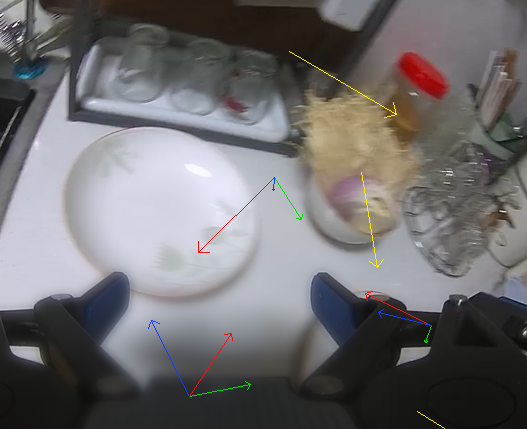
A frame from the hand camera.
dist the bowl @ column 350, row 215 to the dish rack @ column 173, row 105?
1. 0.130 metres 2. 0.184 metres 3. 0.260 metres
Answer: 3. 0.260 metres
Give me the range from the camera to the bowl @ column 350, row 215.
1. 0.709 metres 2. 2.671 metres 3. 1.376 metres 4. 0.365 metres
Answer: 4. 0.365 metres
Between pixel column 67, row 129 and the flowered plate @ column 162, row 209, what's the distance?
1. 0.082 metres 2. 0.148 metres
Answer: 2. 0.148 metres
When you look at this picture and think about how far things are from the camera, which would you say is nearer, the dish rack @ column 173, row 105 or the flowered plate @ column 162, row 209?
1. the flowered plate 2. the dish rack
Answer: 1. the flowered plate
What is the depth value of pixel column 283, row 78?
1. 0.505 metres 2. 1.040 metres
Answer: 1. 0.505 metres
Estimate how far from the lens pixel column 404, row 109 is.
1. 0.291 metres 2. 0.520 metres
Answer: 2. 0.520 metres
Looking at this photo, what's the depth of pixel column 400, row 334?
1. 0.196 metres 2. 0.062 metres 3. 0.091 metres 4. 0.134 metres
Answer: 3. 0.091 metres
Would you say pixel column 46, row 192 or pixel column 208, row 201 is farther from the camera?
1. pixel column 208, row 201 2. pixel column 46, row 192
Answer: 1. pixel column 208, row 201
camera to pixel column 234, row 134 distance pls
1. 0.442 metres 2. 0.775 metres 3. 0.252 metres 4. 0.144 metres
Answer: 1. 0.442 metres
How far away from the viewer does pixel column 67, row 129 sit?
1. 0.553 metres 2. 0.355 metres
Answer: 2. 0.355 metres
